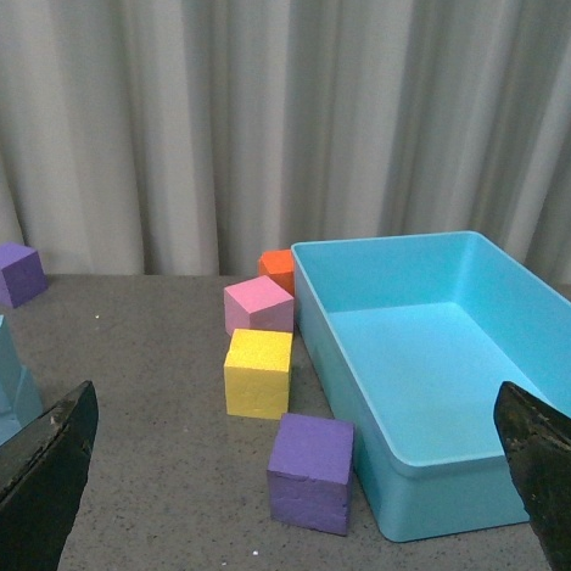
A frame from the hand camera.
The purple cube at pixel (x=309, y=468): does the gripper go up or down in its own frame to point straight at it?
down

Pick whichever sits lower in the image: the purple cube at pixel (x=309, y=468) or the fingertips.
the purple cube at pixel (x=309, y=468)

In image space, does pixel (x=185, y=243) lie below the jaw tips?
no

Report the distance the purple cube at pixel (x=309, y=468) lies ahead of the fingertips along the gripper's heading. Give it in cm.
15.8 centimetres

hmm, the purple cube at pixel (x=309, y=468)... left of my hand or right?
right

